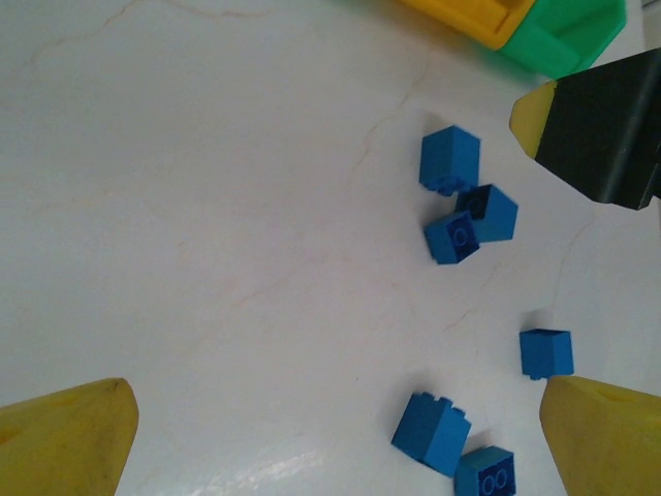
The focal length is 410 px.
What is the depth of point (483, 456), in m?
0.313
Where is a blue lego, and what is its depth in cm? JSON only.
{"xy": [432, 429], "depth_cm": 26.2}
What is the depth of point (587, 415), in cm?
7.8
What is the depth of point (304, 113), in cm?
25.9
